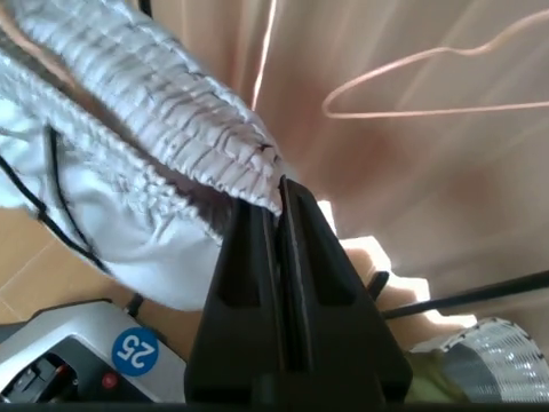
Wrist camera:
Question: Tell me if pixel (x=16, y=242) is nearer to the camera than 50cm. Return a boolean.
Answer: false

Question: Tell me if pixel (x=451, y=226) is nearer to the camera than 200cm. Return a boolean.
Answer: true

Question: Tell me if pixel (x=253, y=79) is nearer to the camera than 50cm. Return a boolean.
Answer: false

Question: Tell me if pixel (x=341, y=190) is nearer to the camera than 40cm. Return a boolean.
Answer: false

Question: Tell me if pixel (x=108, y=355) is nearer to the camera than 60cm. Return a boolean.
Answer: false

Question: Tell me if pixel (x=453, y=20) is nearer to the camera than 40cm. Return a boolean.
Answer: false

